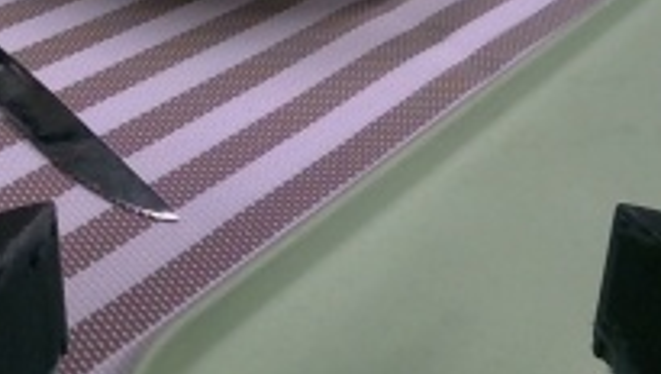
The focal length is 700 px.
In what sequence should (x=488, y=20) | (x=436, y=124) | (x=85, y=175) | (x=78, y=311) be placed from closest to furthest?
(x=78, y=311) → (x=85, y=175) → (x=436, y=124) → (x=488, y=20)

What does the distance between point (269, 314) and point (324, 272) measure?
0.02 meters

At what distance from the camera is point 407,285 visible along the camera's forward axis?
0.18 metres

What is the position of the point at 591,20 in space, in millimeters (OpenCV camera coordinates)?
(95, -61, 266)

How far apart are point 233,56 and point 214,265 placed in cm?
8.2

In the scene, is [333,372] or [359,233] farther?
[359,233]

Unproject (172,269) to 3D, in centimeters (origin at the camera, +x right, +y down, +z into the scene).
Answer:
(-3.9, 2.0, 17.0)

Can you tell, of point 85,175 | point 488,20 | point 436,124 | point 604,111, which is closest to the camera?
point 85,175

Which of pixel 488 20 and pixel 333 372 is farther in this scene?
pixel 488 20

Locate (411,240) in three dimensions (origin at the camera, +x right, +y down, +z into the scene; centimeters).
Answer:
(2.1, 1.4, 18.9)

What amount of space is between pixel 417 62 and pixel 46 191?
0.13 m

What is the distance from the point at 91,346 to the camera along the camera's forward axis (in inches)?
5.99

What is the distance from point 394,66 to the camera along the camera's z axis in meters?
0.24

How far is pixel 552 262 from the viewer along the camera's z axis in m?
0.19

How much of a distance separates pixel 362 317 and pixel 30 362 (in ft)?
0.32

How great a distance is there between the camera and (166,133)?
19.8 centimetres

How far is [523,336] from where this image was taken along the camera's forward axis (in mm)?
176

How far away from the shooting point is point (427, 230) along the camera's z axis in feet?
0.63

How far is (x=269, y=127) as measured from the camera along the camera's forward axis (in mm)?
209

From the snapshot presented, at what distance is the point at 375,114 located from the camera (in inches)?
8.75

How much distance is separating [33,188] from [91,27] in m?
0.07

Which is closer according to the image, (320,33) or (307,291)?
(307,291)
